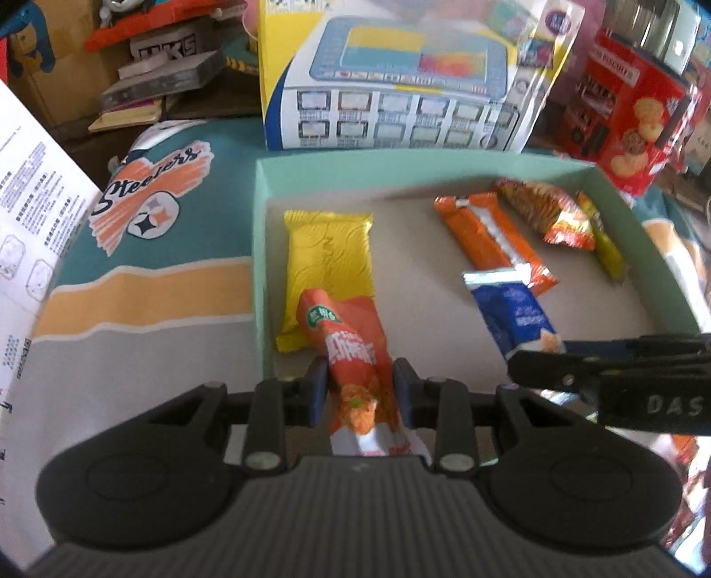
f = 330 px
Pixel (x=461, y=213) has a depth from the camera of 0.274 m.
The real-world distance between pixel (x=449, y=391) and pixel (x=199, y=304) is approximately 0.201 m.
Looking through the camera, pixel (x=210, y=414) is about 0.077 m away.
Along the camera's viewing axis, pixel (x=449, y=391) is 0.095 m out.
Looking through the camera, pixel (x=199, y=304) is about 0.230 m away.
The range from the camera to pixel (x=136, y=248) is 0.245 m.
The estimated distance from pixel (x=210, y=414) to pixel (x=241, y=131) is 0.379 m.
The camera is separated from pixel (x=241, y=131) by 0.363 m.
